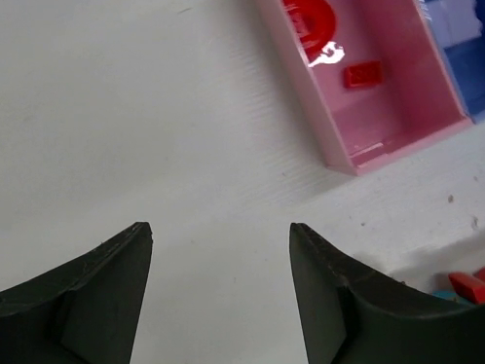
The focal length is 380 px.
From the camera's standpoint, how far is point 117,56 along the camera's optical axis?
29.4cm

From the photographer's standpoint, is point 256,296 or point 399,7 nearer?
point 399,7

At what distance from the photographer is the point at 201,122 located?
0.975 ft

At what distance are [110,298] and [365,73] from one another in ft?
0.818

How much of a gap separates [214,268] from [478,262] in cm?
20.9

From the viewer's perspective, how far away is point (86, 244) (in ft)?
0.997

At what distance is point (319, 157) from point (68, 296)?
0.800 ft

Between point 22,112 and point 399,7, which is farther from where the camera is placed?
point 22,112

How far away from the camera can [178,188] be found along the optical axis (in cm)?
30.0

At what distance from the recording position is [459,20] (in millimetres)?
257

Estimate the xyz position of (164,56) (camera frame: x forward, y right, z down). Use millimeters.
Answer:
(294, -61, -97)

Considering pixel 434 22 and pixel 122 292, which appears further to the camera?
pixel 434 22

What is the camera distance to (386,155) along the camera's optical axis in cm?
22.4

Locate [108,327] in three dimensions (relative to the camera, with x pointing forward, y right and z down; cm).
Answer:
(9.9, -3.6, 3.9)

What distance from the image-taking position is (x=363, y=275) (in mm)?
91

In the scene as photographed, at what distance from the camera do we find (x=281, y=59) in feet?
0.961

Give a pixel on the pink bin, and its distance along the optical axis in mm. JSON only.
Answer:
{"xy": [376, 116], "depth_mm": 293}

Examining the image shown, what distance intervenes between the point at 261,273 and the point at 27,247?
0.192 m
